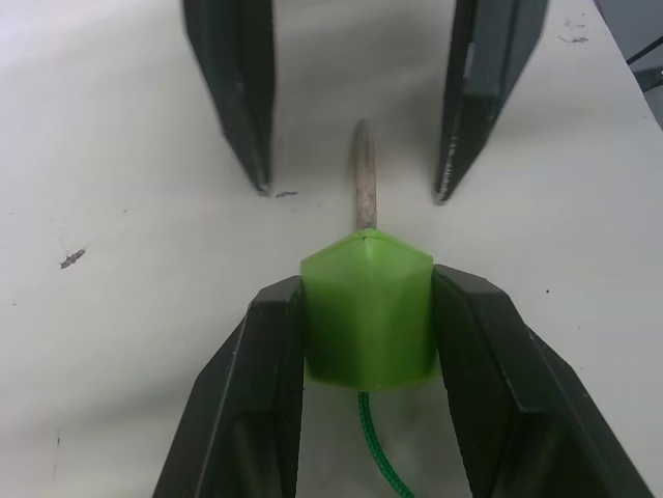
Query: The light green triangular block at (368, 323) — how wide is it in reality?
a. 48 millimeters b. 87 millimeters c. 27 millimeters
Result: c
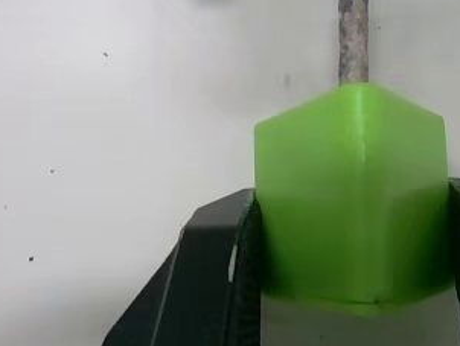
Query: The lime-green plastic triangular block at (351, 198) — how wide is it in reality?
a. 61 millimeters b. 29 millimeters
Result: b
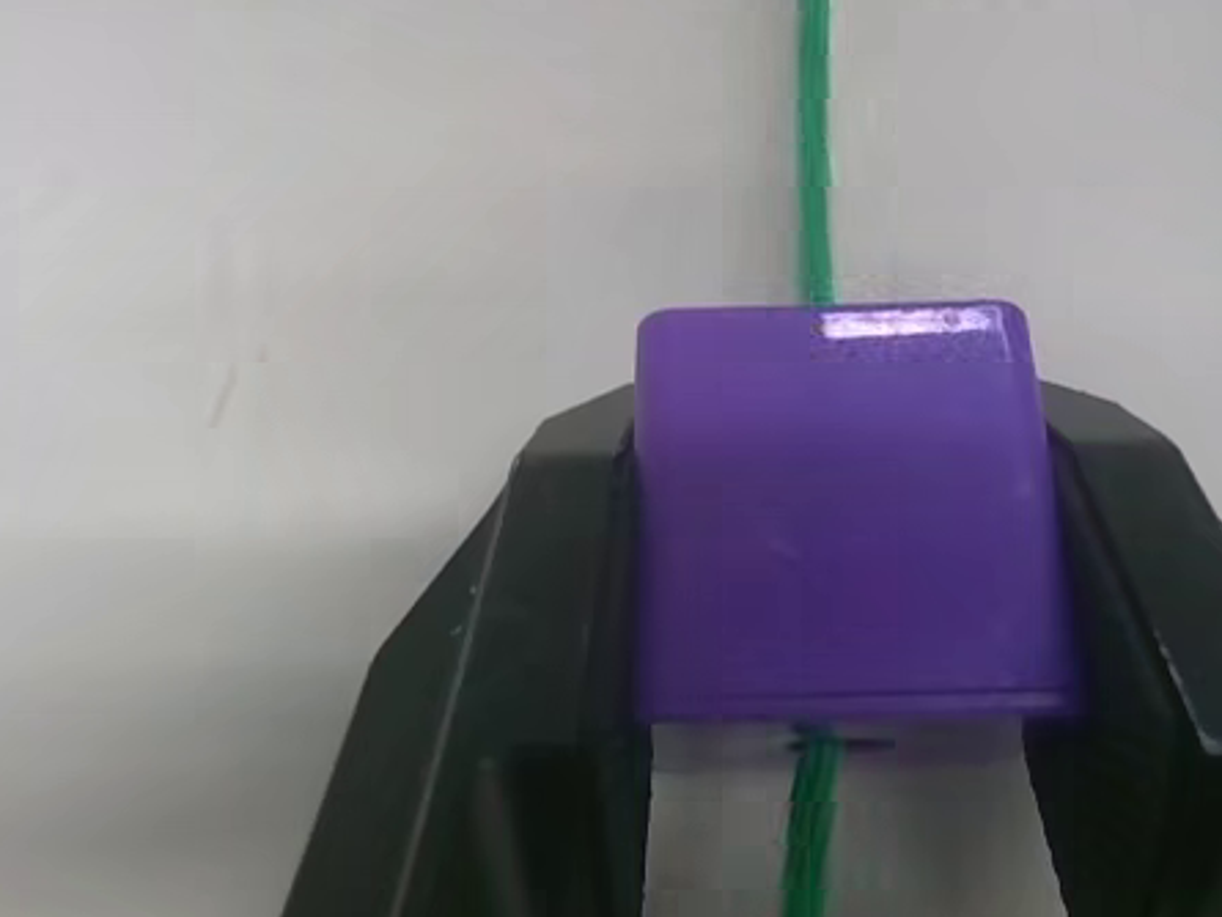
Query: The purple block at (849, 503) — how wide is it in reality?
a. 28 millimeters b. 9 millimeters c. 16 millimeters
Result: a
